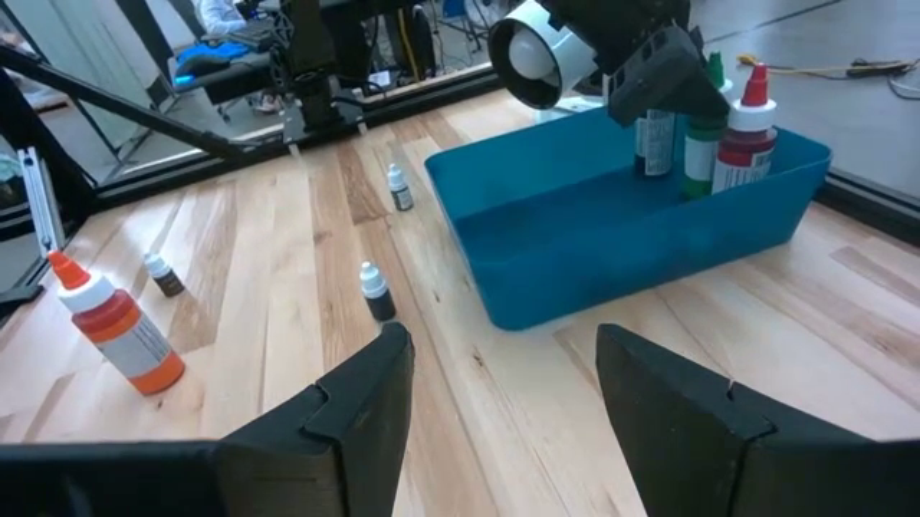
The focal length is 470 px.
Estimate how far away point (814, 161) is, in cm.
31.3
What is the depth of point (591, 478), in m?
0.233
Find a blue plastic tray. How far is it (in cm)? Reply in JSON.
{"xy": [592, 210], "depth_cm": 42.2}
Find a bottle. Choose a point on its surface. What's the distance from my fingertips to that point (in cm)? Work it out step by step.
Where the fingertips would meet: pixel (506, 340), depth ≈ 10.9 cm
Bottle: pixel (109, 320), depth ≈ 30.5 cm
Ahead = object depth - fingertip depth = 30.5 - 10.9 = 19.6 cm
Right of the fingertips ≈ -24.3 cm
Down from the fingertips ≈ 2.1 cm
Distance = √(ahead² + right² + down²) = √(19.6² + (-24.3)² + 2.1²) = 31.3 cm
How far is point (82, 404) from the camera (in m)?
0.350
